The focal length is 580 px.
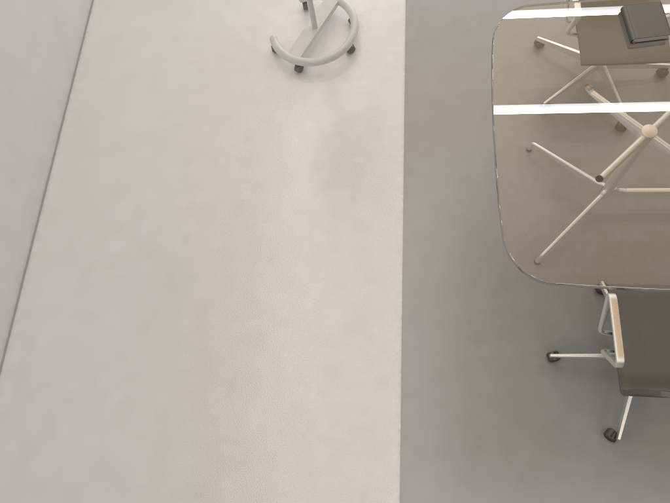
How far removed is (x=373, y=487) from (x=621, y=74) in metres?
2.10

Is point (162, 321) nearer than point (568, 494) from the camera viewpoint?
No

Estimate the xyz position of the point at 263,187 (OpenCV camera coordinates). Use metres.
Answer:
(-0.40, -0.36, 3.27)

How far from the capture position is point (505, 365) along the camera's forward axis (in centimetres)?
277

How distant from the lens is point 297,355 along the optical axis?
9.54 ft

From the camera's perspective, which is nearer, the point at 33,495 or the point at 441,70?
the point at 33,495

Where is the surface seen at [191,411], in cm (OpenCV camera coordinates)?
(-71, 79, 287)

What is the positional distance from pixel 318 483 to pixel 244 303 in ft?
3.15

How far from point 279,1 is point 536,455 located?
3038mm

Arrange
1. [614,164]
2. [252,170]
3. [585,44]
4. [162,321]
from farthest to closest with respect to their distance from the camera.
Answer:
[252,170] → [162,321] → [585,44] → [614,164]

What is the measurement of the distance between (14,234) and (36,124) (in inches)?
26.2

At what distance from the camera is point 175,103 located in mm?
3540

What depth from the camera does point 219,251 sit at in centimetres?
316

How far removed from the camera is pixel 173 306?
121 inches

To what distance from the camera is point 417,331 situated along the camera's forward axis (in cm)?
288

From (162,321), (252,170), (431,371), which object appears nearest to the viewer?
(431,371)

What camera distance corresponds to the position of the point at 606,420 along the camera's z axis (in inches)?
104

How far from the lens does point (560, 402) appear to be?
2.69m

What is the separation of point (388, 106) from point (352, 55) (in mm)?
436

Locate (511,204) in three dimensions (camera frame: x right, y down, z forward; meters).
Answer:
(0.70, -0.19, 2.29)

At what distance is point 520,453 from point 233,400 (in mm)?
1372

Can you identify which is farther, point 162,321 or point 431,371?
point 162,321

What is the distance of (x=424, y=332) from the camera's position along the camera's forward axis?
2872 millimetres
